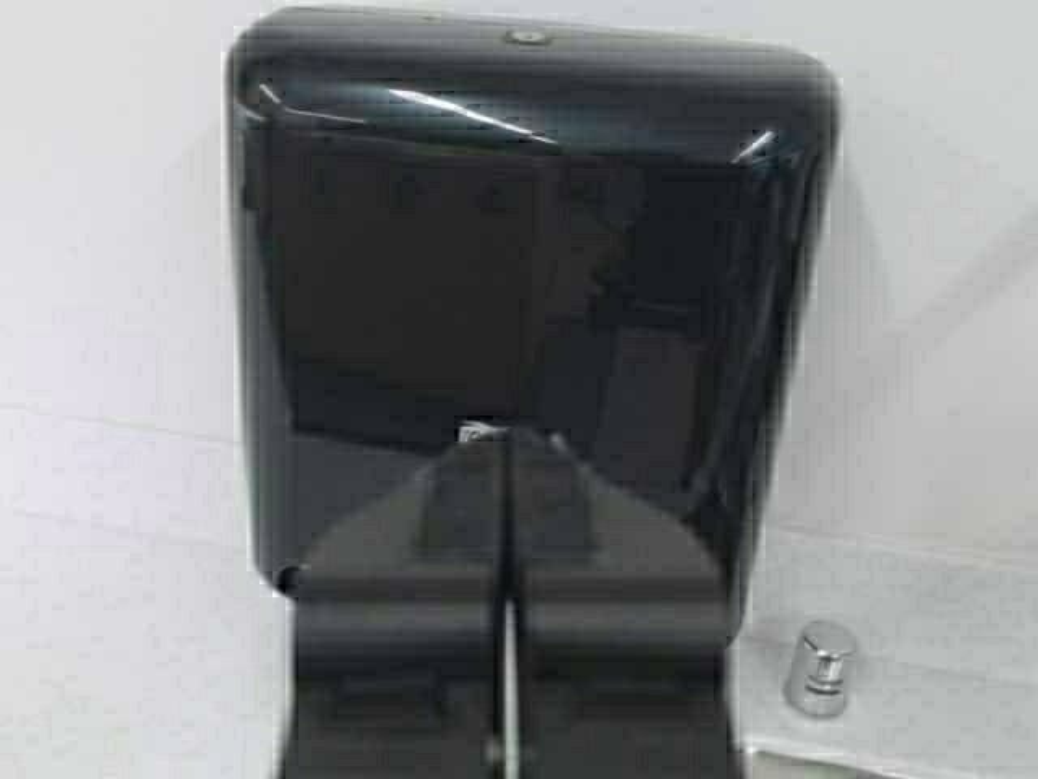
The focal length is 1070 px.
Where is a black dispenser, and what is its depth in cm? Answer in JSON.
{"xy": [536, 275], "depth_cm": 50.4}
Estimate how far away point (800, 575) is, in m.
0.74
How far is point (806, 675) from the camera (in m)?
0.70
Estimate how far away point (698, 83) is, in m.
0.50
